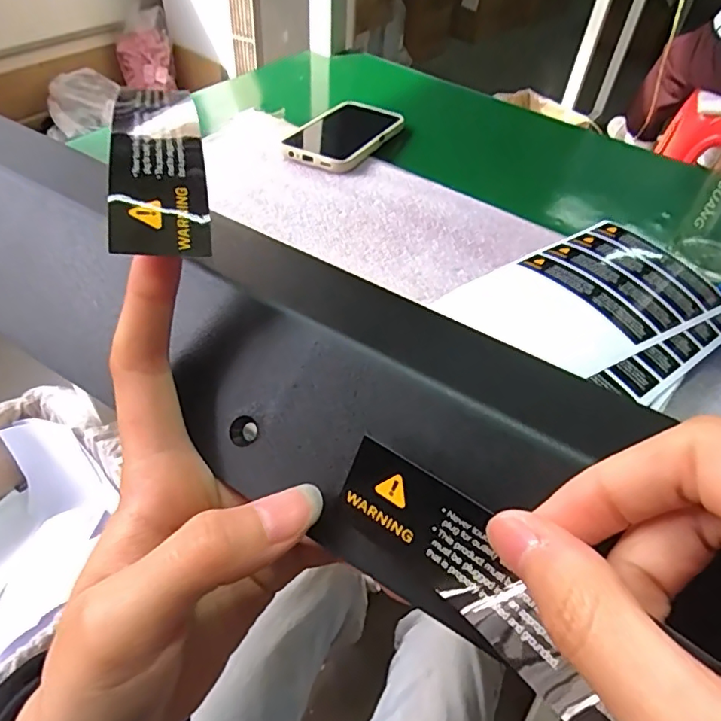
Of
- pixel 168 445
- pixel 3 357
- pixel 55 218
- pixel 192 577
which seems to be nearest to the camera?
pixel 192 577

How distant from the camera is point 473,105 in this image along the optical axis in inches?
27.78

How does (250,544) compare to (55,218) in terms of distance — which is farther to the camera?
(55,218)

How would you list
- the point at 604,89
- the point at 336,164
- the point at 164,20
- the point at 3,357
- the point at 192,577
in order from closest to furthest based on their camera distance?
the point at 192,577 → the point at 336,164 → the point at 3,357 → the point at 164,20 → the point at 604,89

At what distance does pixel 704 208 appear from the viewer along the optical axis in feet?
1.50

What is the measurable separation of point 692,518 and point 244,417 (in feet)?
0.36

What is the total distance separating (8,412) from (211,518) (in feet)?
2.64

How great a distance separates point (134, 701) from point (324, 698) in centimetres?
94.2

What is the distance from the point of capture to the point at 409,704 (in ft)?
1.58

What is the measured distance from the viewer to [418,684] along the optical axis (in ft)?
1.64

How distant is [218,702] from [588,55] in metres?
2.05

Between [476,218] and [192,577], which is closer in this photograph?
[192,577]

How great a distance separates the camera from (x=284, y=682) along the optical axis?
48.4cm

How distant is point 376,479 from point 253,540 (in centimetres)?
3.3

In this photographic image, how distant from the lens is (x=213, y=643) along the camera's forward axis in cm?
17.2

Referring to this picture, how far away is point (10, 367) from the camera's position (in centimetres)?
152.4

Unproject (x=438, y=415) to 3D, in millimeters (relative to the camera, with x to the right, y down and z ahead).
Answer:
(20, 14, 138)

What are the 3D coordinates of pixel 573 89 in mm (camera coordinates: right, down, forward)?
(724, -922, 1835)

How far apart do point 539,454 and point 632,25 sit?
8.077 feet

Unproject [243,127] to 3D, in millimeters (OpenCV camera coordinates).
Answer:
(-134, -267, 617)

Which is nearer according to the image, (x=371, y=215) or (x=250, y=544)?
(x=250, y=544)

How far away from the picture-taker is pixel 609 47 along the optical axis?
2042mm

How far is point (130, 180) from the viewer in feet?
0.48
